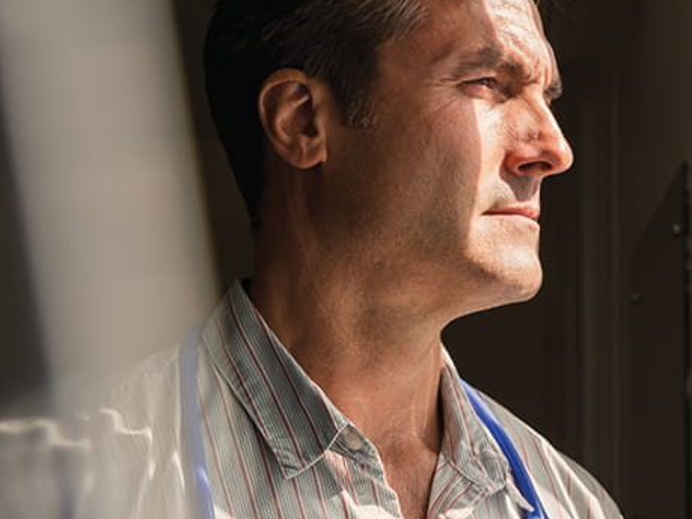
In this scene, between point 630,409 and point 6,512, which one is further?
point 630,409

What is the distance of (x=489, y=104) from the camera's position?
3.07ft

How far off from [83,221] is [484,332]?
0.71 metres

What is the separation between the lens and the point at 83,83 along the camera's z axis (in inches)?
92.5

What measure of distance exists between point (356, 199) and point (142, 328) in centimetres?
131

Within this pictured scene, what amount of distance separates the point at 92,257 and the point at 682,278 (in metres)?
1.26

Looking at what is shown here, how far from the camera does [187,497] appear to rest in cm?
88

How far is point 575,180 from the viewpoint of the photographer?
86.0 inches

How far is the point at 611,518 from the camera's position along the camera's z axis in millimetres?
1082

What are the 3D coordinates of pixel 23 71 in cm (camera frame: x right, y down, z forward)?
(-58, -34, 243)

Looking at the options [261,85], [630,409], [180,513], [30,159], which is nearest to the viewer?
[180,513]

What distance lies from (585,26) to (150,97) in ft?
2.98

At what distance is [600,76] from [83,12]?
0.92 metres

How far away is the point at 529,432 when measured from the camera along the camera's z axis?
1.15 metres

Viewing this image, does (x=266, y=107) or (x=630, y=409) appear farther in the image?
(x=630, y=409)

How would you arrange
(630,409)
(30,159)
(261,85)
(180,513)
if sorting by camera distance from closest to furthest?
(180,513) < (261,85) < (630,409) < (30,159)

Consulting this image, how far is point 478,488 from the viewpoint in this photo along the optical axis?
37.9 inches

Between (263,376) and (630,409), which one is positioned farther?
(630,409)

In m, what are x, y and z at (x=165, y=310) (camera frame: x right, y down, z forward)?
(-0.30, 0.08, 2.19)

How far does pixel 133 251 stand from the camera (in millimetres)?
2235

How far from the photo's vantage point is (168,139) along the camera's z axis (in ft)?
7.62

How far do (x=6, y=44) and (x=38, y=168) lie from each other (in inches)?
10.6

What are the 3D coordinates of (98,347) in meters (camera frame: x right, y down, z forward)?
(-0.42, 0.15, 2.25)
